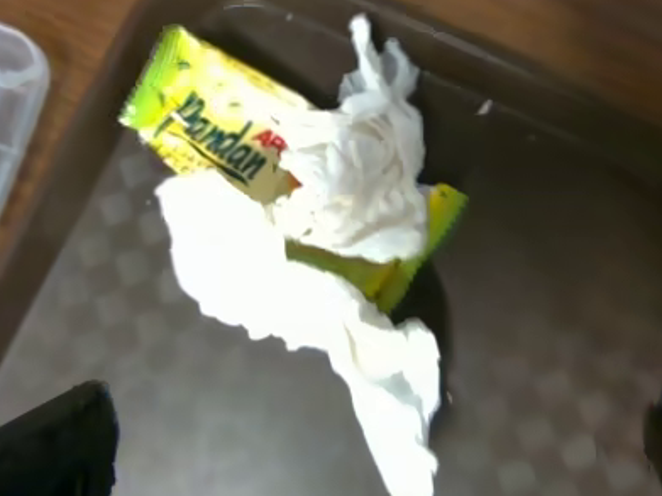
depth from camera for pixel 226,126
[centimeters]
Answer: 21.7 cm
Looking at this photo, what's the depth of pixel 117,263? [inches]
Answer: 8.9 in
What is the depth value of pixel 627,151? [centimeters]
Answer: 21.2 cm
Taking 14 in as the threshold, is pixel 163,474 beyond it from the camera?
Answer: No
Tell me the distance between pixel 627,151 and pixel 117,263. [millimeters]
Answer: 210 mm
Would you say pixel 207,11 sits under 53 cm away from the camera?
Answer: Yes
